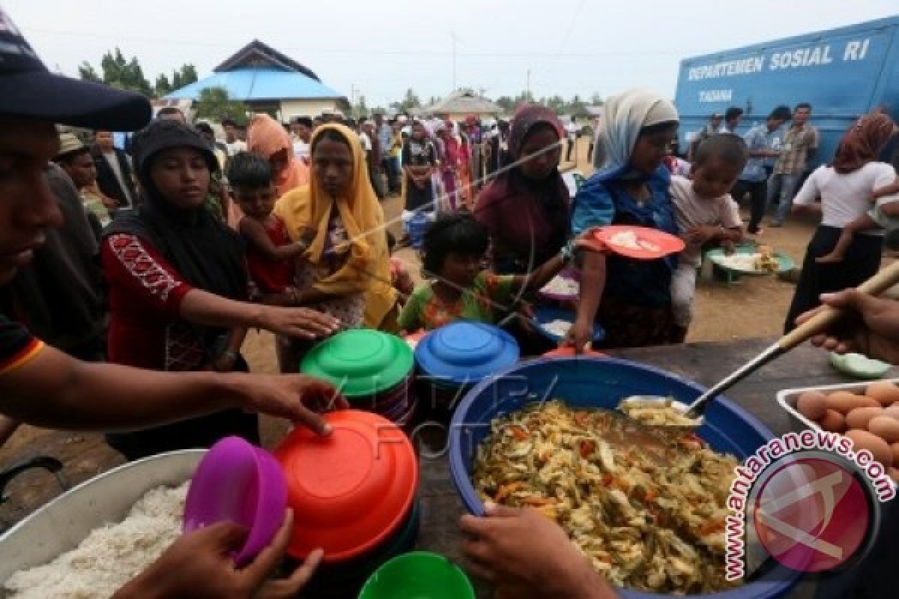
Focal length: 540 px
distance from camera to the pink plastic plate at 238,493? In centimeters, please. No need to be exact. Close to 76 centimeters.
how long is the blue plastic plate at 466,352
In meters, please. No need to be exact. Maybe 0.22 meters.
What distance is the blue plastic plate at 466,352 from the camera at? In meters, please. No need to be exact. About 1.13 meters.
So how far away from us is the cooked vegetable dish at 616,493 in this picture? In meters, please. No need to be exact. The depth is 0.89 meters.
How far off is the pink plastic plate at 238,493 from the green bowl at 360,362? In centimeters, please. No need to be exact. 33 centimeters or so.
